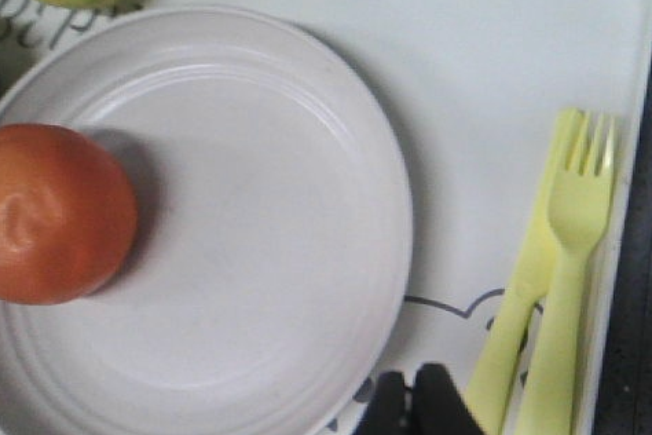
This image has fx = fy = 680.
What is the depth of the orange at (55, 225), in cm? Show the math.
Actual span ~ 6.8 cm
Endpoints: (55, 125), (55, 303)
Apparent span = 303 - 125 = 178 px
Distance = focal length * actual span / apparent span = 680 * 6.8 / 178 = 26.0 cm
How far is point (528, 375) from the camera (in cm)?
25.3
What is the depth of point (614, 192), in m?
0.264
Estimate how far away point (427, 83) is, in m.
0.297
